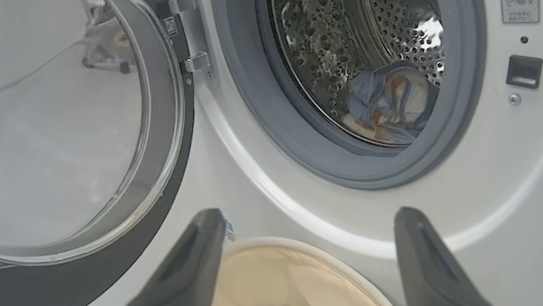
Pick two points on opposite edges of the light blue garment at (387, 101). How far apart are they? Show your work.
Actual span ≈ 10.5 cm
Opposite edges: (373, 130), (407, 63)
Span in pixels = √((407 − 373)² + (130 − 63)²) = 75 px
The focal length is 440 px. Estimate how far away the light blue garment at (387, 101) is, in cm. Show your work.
Distance from the camera = focal length × actual span / span in pixels = 440 × 10.5 / 75 = 61.6 cm
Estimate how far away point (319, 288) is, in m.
0.571
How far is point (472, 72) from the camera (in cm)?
33.1
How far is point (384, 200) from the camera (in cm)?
47.4
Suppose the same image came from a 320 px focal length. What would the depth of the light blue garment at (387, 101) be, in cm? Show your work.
Distance from the camera = focal length × actual span / span in pixels = 320 × 10.5 / 75 = 44.8 cm
